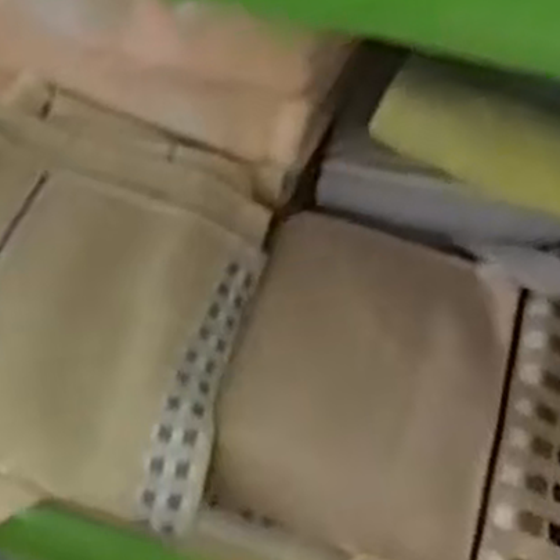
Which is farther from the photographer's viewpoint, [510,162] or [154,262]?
[510,162]

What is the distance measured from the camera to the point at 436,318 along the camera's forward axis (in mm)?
509

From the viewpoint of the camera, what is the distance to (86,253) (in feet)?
1.600

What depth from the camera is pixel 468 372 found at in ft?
1.598

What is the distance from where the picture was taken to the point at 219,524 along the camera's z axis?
47.4 cm

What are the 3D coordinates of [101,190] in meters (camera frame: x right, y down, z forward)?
(-0.083, -0.042, 0.508)

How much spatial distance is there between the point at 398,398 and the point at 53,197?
0.582 feet

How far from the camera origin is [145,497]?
44.8 cm

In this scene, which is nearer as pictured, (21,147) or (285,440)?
(285,440)

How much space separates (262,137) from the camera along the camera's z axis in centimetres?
53.8

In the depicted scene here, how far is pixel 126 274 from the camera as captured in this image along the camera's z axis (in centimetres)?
48.6

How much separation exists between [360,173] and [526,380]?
0.144 metres

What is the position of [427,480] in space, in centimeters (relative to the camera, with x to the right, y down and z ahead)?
(5.5, 7.7, 44.2)

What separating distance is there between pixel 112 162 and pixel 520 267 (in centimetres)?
19.5

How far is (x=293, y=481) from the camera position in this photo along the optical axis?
454 millimetres

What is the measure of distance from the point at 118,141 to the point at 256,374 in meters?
0.140

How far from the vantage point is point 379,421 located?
46.7 centimetres

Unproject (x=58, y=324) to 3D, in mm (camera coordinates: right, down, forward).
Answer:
(-95, 19, 472)

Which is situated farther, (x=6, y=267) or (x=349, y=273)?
(x=349, y=273)

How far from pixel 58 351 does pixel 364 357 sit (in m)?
0.132

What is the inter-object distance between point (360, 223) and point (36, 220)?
0.165 m
